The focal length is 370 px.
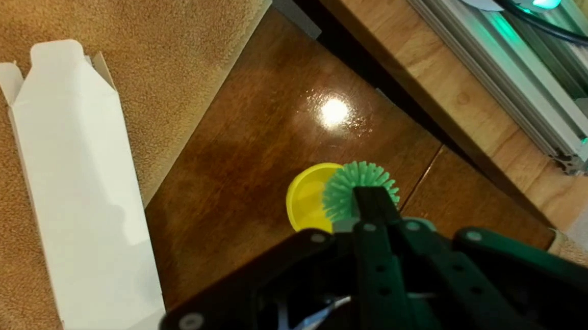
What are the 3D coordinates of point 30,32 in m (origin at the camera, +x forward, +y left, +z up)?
(0.251, 0.174, 0.088)

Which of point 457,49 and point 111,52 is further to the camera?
point 457,49

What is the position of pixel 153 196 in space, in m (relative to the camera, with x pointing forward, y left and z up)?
(0.278, 0.103, -0.023)

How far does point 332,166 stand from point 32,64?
0.193 metres

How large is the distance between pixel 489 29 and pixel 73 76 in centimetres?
34.6

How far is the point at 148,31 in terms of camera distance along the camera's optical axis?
0.879ft

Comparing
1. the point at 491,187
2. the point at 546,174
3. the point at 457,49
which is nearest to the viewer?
the point at 491,187

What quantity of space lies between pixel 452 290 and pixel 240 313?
0.051 metres

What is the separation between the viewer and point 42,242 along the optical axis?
0.221 m

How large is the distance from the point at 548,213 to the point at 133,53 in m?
0.443

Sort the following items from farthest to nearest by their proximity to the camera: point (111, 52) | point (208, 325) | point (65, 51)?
point (111, 52) → point (65, 51) → point (208, 325)

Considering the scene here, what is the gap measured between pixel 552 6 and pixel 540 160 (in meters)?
0.159

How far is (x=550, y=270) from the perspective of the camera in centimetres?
10.0

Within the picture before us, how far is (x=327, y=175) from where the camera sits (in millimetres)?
285

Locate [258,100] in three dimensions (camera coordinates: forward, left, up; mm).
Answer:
(291, 28, 50)

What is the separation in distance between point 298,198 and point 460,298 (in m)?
0.206

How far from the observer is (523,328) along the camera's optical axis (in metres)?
0.073

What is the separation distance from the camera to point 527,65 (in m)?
0.358

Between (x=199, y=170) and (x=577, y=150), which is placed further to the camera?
(x=577, y=150)

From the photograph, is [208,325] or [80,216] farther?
[80,216]

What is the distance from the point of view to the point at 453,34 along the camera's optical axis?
14.16 inches

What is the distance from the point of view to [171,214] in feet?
0.920

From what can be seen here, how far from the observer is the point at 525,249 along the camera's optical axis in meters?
0.111
